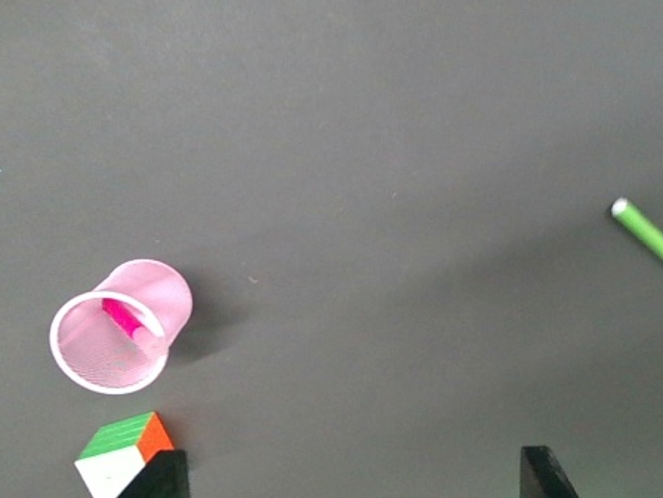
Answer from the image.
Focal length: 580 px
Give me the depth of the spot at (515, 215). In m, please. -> about 0.532 m
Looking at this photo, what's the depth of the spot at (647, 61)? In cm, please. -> about 48.7 cm
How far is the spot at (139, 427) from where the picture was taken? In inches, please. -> about 22.9 in
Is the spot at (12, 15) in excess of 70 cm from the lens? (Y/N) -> N
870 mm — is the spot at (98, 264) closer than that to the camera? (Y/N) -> Y
